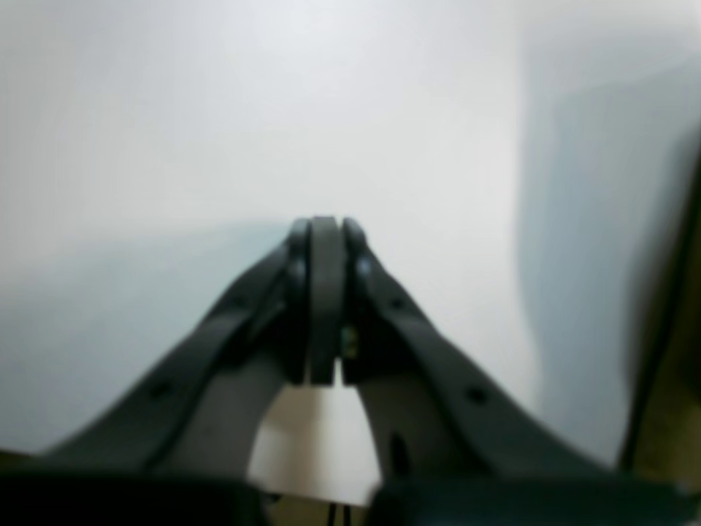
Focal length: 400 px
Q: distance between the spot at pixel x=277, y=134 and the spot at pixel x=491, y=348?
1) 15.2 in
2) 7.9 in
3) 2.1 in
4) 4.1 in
4
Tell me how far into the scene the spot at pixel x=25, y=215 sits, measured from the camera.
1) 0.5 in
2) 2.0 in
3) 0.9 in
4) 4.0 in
4
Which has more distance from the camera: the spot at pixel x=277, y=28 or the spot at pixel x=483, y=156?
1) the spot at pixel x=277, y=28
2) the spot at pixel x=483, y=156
2
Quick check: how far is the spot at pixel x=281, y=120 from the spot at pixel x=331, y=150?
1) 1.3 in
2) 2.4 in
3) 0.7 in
3
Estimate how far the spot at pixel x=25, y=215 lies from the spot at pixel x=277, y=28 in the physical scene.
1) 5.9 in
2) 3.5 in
2
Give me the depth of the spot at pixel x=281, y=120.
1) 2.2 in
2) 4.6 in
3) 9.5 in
2
